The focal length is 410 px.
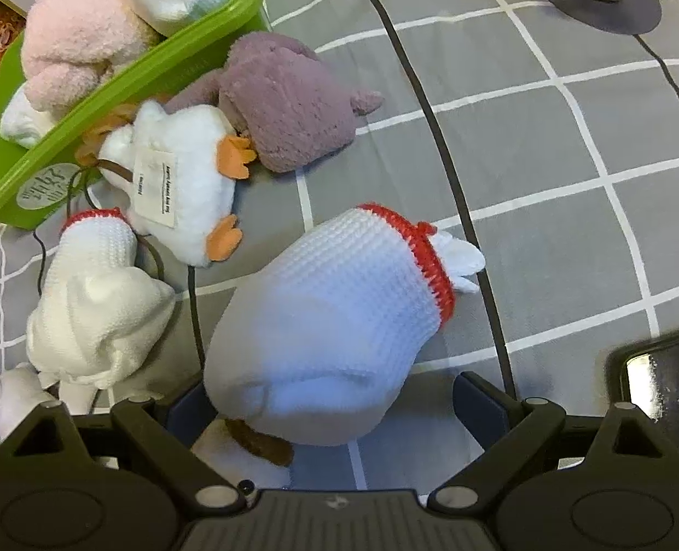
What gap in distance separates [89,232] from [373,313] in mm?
153

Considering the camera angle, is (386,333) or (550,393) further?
(550,393)

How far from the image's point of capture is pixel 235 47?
158 millimetres

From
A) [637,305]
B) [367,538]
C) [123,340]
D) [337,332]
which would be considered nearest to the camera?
[367,538]

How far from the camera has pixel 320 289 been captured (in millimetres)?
118

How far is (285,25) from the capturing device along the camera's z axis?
218 mm

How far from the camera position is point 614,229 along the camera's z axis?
147 millimetres

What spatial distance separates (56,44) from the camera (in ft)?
0.508

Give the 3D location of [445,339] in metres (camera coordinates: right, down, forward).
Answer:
(0.044, 0.026, 0.162)

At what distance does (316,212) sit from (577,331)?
12.8 cm

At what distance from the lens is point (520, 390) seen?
14.9cm

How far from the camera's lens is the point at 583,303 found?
14.7 cm

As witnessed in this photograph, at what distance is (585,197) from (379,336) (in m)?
0.115

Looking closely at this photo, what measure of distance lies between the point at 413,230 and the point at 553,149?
0.287 feet

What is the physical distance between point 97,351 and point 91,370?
1.5 cm

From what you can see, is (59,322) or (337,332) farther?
(59,322)

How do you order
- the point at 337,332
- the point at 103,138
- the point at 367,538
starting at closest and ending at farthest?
the point at 367,538 < the point at 337,332 < the point at 103,138

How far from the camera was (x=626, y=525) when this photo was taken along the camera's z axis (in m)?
0.040

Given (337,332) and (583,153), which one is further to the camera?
(583,153)

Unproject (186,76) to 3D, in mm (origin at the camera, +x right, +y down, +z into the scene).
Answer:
(-78, -102, 181)

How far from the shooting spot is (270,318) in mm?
113

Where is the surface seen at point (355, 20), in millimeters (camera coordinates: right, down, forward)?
(9, -147, 203)

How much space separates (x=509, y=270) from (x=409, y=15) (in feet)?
0.498
